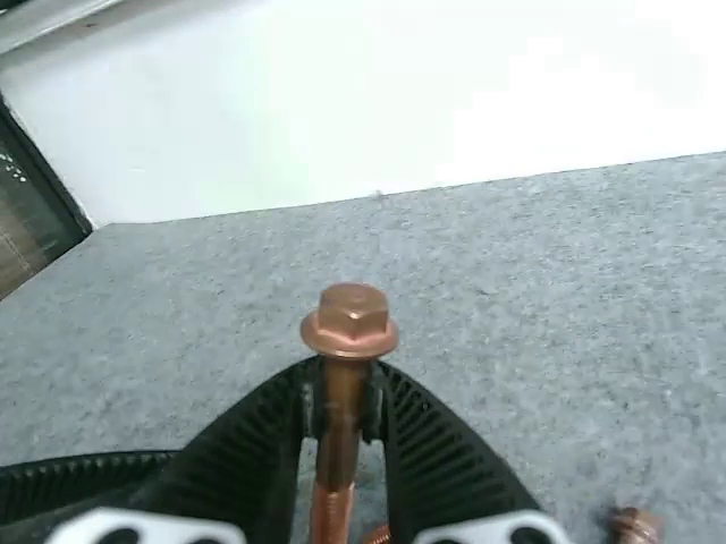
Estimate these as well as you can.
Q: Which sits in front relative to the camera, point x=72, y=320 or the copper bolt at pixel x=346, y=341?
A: That would be the copper bolt at pixel x=346, y=341.
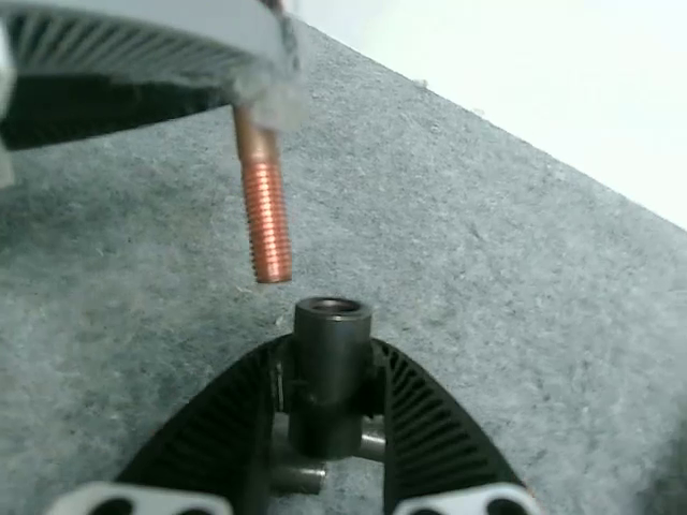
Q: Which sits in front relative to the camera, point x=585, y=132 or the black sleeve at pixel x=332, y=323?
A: That would be the black sleeve at pixel x=332, y=323.
